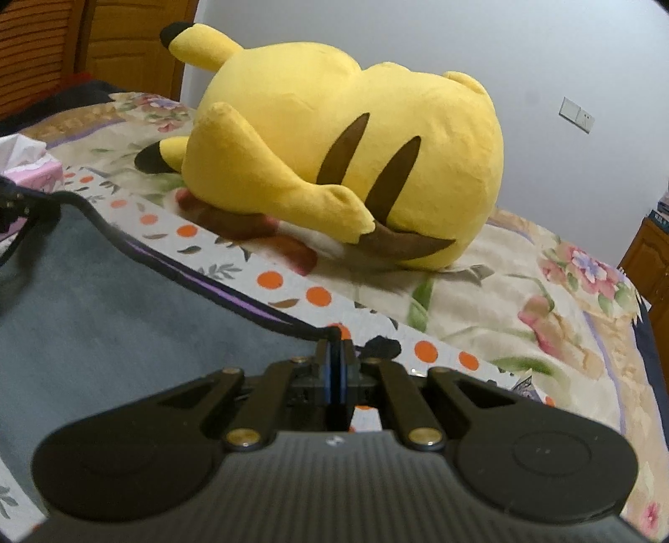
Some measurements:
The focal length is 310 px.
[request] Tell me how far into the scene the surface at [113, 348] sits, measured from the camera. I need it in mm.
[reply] 144
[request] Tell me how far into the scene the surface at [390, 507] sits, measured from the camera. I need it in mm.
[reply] 37
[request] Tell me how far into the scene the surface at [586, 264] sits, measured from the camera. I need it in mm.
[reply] 515
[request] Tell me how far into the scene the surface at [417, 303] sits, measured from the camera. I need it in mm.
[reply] 323
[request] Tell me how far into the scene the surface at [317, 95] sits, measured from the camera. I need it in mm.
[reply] 286
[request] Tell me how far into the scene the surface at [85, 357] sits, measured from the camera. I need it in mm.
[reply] 131
